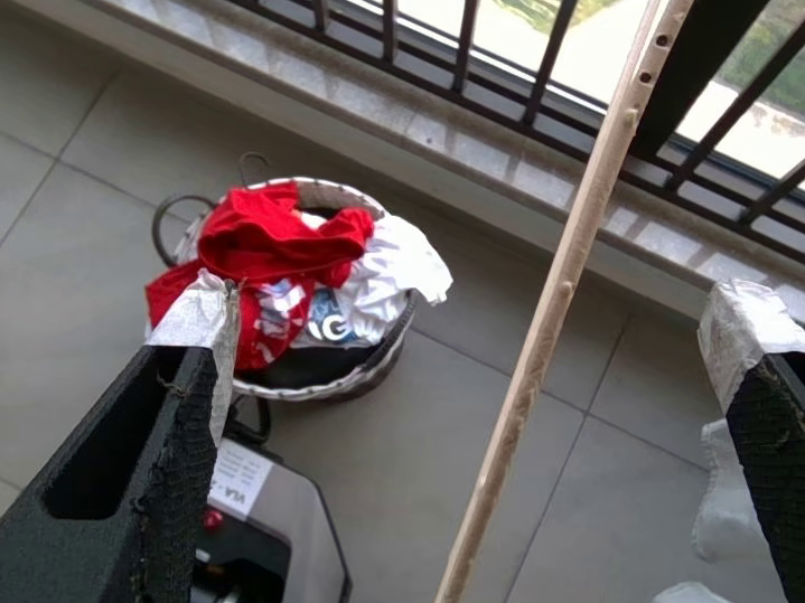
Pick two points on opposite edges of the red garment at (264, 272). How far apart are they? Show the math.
Real span ≈ 19.6 cm
Endpoints: (206, 221), (308, 310)
Apparent span = √((308 − 206)² + (310 − 221)²) = 135 px
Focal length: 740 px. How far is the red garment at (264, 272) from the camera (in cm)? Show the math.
Distance = focal length × real span / apparent span = 740 × 19.6 / 135 = 107.4 cm
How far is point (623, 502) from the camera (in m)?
1.38
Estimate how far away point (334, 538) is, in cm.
114.0
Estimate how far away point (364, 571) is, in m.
1.38
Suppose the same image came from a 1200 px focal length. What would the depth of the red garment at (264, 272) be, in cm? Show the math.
Distance = focal length × real span / apparent span = 1200 × 19.6 / 135 = 174.2 cm
